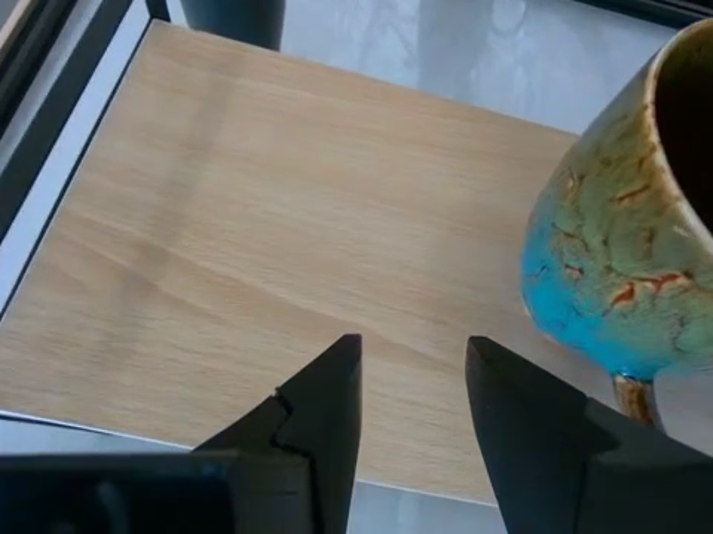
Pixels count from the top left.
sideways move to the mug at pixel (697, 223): 5.4 centimeters right
